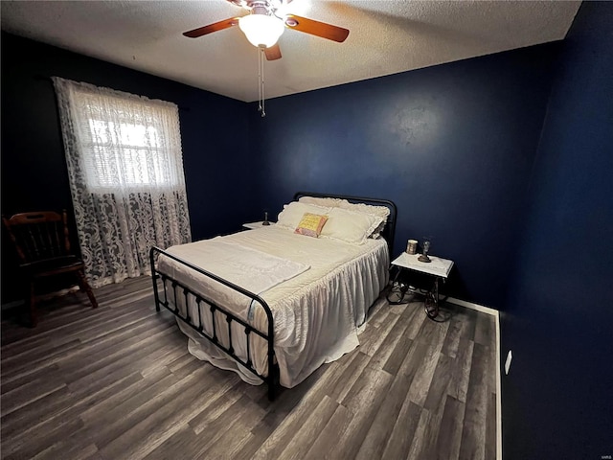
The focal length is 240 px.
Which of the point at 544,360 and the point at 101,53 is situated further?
the point at 101,53

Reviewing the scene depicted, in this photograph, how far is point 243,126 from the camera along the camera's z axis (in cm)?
421

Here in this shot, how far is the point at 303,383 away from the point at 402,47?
2.85m

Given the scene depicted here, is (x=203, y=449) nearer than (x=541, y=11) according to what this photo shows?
Yes

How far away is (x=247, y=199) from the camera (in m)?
4.54

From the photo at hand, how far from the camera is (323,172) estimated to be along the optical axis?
356 cm

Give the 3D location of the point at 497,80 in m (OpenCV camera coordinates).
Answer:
(1.74, -1.36, 2.22)

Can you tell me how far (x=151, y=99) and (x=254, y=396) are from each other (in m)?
3.43

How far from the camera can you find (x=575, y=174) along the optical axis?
3.61 ft

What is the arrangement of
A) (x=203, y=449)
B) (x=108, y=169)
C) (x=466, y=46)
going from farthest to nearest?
(x=108, y=169)
(x=466, y=46)
(x=203, y=449)

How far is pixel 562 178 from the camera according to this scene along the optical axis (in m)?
1.28

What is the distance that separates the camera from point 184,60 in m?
2.55

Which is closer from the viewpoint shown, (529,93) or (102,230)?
(529,93)

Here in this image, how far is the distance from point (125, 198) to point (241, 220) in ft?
6.17

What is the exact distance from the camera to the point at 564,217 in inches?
44.4

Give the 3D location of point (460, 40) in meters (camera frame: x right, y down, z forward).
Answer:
(1.26, -1.55, 2.00)

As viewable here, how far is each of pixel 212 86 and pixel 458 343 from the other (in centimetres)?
415

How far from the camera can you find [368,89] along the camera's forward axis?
295 centimetres

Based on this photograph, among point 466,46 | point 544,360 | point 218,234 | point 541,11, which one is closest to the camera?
point 544,360

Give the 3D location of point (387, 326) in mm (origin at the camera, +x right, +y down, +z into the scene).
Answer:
(770, 915, 2318)

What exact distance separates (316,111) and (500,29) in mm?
2096

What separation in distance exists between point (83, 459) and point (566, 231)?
8.24 ft

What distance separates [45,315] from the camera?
2.32m
